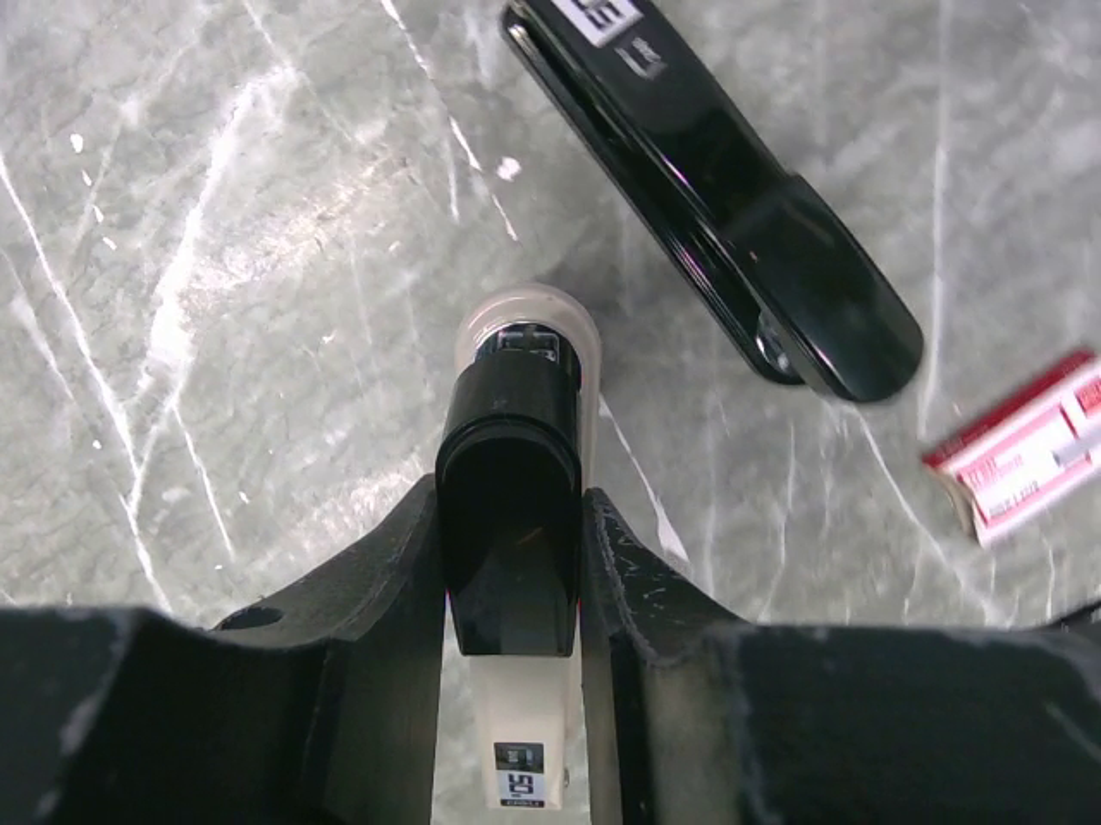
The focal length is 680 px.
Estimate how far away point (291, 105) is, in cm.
19.9
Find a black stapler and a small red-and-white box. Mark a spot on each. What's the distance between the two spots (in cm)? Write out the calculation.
Black stapler: at (793, 287), depth ≈ 16.7 cm
Small red-and-white box: at (1029, 451), depth ≈ 23.6 cm
Offset across the image ≈ 11.8 cm
Depth offset = 23.6 - 16.7 = 6.9 cm
Total distance = √(offset across the image² + depth offset²) = √(11.8² + 6.9²) = 13.7 cm
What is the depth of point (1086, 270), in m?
0.230
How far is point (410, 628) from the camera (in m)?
0.084
